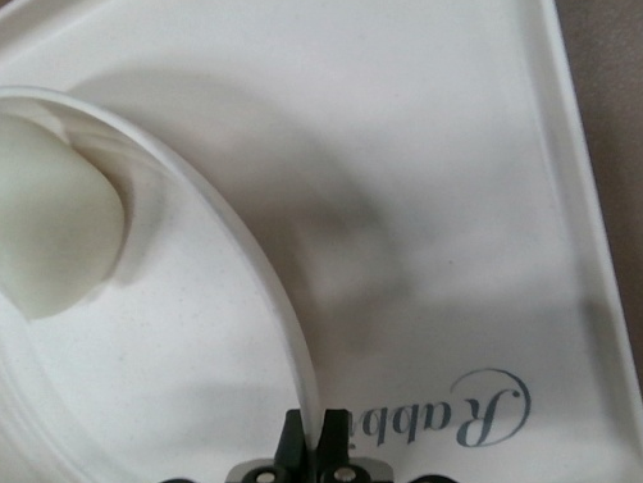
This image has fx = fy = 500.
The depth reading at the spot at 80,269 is 0.172 meters.
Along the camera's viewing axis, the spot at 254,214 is 0.170 meters out.
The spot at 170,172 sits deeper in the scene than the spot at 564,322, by 0.023 meters.
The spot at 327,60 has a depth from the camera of 0.148 meters.
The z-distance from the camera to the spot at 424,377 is 0.161 meters.
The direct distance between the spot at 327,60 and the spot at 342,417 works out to 0.108 meters.
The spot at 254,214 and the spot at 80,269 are 0.062 meters apart.
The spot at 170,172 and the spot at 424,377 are 0.106 meters apart.
